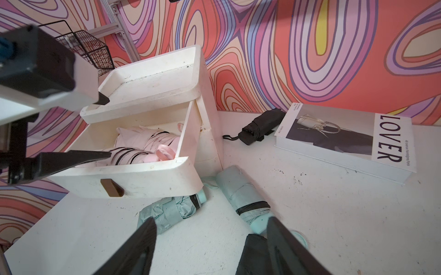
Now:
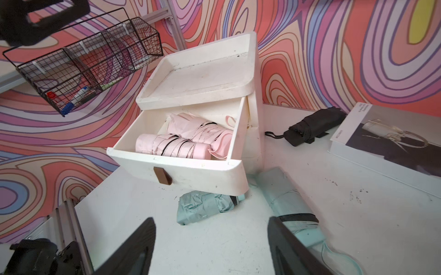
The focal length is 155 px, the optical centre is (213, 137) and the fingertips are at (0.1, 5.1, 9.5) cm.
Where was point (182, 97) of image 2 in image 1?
[131, 106]
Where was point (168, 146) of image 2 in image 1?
[120, 160]
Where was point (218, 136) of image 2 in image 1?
[170, 143]
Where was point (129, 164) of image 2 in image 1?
[73, 182]
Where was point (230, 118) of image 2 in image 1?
[182, 123]
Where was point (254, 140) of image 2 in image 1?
[208, 141]
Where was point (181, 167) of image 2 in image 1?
[129, 173]
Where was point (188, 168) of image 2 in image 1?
[137, 173]
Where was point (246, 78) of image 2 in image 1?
[192, 83]
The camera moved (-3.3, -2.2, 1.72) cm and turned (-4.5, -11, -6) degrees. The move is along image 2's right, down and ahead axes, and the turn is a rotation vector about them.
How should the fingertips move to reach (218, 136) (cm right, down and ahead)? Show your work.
Match in image 1: (170, 143)
Lens distortion: small
Corrected for the turn = (170, 143) rotated by (4.5, 11, 6) degrees = (201, 128)
Parallax in x = 201 - 218 = -17 px
Pixels from centre = 201 - 213 = -12 px
Depth = (focal length * move right - pixels from centre * move ahead) / parallax = (155 * (-3.3) - (-12) * 1.72) / (-17) = (-511.5 - (-20.64)) / (-17) = -490.86 / (-17) = 28.9 cm
Right of the camera = (x - centre x) * depth / focal length = (218 - 213) * 28.9 / 155 = 0.9 cm
Down from the camera = (y - centre y) * depth / focal length = (136 - 137) * 28.9 / 155 = -0.2 cm
From the fingertips = (right, down, depth) - fingertips = (0.9, -0.2, 28.9) - (0.1, 5.1, 9.5) = (0.8, -5.3, 19.4) cm
If I closed now, would that point be between the fingertips? no
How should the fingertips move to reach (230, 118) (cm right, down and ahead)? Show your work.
Match in image 1: (182, 123)
Lens distortion: small
Corrected for the turn = (182, 123) rotated by (4.5, 11, 6) degrees = (214, 109)
Parallax in x = 214 - 230 = -16 px
Pixels from centre = 214 - 213 = 1 px
Depth = (focal length * move right - pixels from centre * move ahead) / parallax = (155 * (-3.3) - 1 * 1.72) / (-16) = (-511.5 - 1.72) / (-16) = -513.22 / (-16) = 32.1 cm
Right of the camera ~ 3.7 cm
Down from the camera ~ -3.7 cm
From the fingertips = (right, down, depth) - fingertips = (3.7, -3.7, 32.1) - (0.1, 5.1, 9.5) = (3.6, -8.8, 22.6) cm
If I closed now, would that point be between the fingertips? no
